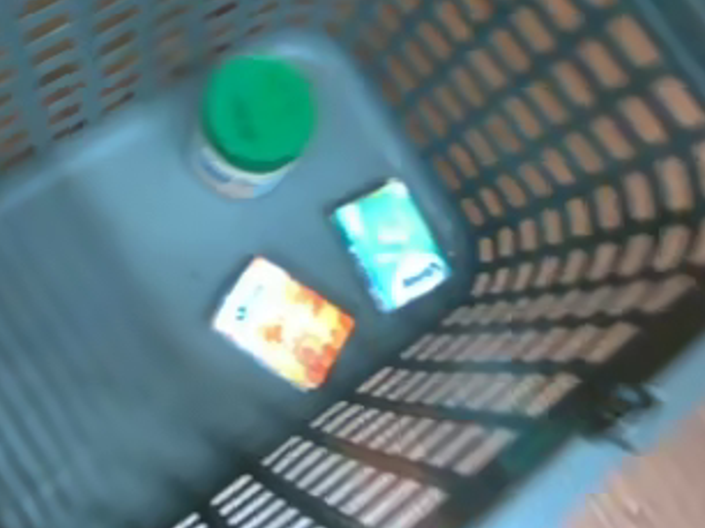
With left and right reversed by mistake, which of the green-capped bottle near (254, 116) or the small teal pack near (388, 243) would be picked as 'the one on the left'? The small teal pack.
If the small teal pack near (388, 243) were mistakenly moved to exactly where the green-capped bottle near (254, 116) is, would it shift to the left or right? Left.
